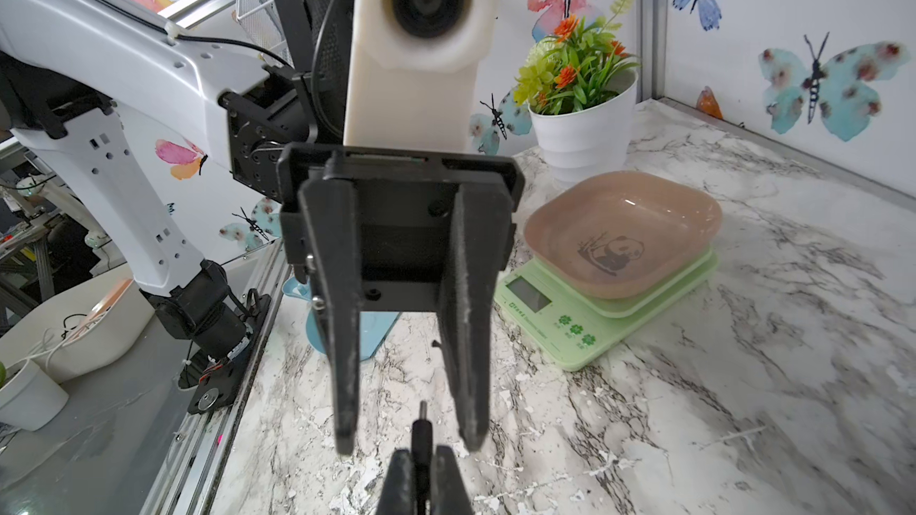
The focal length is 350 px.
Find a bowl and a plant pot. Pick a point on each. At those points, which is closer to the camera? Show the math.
Bowl: at (626, 226), depth ≈ 36.3 cm
Plant pot: at (28, 399), depth ≈ 58.2 cm
Compare the depths: 36.3 < 58.2
Closer to the camera: bowl
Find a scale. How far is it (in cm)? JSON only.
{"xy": [573, 325], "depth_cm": 32.8}
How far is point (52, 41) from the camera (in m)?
0.224
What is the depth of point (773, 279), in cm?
30.9
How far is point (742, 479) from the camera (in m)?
0.227
